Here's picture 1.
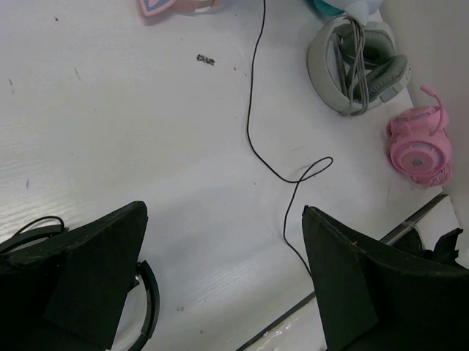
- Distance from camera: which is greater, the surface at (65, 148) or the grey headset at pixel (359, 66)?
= grey headset at pixel (359, 66)
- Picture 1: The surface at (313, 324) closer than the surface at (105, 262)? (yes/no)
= no
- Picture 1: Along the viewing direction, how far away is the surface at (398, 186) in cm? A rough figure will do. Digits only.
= 62
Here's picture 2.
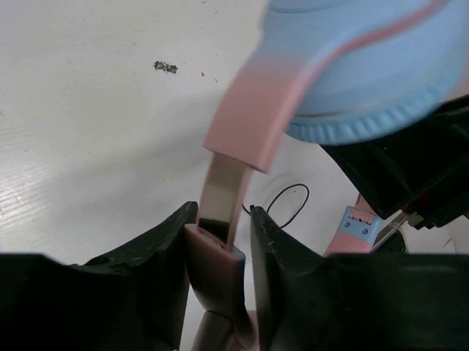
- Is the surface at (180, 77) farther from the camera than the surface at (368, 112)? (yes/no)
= yes
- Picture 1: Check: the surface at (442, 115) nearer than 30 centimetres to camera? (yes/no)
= no
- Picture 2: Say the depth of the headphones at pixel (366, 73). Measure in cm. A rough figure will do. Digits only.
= 11
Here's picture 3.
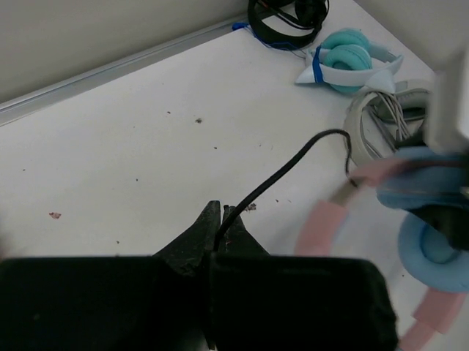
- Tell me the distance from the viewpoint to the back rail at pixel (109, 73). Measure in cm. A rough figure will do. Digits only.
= 50
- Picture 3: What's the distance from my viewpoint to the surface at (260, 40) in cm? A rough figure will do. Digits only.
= 58
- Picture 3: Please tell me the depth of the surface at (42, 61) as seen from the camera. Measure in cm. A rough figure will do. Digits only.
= 44
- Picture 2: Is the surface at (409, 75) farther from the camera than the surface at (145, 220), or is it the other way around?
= surface at (145, 220)
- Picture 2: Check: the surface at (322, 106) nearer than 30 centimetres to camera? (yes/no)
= yes
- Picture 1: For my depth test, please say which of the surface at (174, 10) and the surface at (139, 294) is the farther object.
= surface at (174, 10)
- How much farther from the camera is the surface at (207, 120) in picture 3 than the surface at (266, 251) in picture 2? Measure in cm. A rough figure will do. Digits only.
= 40
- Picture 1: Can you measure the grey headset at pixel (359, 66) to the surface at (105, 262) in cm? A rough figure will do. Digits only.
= 55
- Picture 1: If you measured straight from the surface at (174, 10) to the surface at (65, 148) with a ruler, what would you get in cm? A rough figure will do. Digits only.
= 25
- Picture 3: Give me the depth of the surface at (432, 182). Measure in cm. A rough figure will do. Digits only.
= 21
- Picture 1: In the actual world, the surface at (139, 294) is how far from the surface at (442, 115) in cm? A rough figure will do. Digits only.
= 59
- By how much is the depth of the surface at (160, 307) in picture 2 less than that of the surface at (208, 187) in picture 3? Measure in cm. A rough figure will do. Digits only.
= 35
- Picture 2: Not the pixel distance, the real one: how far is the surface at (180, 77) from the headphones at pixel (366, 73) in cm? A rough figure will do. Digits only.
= 29
